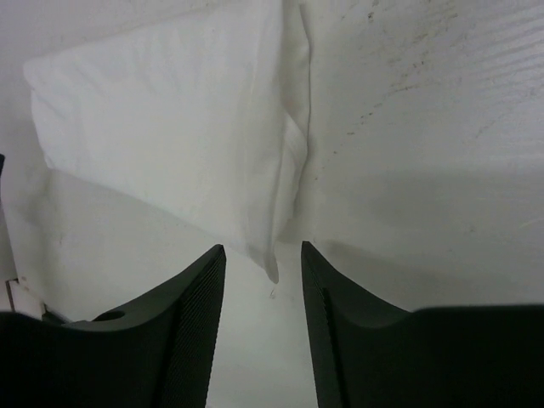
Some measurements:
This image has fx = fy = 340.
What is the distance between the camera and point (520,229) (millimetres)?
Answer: Approx. 119mm
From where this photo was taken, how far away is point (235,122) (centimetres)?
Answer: Approx. 20.0cm
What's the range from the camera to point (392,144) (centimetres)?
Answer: Approx. 14.4cm
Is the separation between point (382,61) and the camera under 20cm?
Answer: Yes
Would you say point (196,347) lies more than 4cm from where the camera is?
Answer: Yes
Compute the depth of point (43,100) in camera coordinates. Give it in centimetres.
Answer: Approx. 39.2cm
